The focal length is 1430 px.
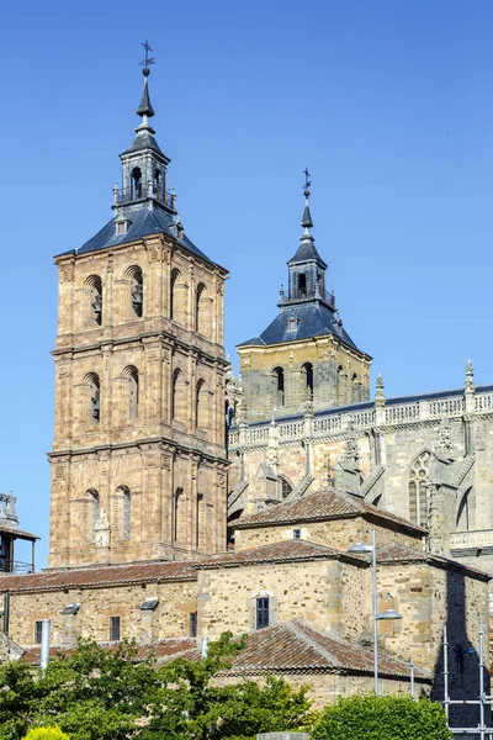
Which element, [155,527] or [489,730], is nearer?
[489,730]

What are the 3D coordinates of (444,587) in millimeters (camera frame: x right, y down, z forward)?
(6139, 6751, 44438)

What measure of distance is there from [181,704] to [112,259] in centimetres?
3204

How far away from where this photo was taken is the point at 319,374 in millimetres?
77562

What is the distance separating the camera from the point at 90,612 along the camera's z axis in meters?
49.5

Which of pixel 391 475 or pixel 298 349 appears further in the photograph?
pixel 298 349

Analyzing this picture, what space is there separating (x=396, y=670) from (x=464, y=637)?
550 centimetres

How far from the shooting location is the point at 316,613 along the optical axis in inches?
1633

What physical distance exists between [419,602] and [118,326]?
25.2m

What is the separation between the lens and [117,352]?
64.0 m

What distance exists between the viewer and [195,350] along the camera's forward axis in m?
65.2

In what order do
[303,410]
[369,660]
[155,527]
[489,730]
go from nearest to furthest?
[489,730] < [369,660] < [155,527] < [303,410]

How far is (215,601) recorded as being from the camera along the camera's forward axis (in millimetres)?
43406

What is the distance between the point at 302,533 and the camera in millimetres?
45656

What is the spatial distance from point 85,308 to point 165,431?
24.8 ft

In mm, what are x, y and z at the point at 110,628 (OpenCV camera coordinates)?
(-4655, 8825, 48938)

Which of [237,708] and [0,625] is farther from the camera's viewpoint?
[0,625]

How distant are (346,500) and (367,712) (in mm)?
13929

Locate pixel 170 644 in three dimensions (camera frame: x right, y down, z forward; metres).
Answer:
(-2.44, 8.82, 46.03)

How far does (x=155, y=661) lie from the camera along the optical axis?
142 feet

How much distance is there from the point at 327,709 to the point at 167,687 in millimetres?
6684

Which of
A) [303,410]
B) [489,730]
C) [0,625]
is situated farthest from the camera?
[303,410]

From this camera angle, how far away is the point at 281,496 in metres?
67.2
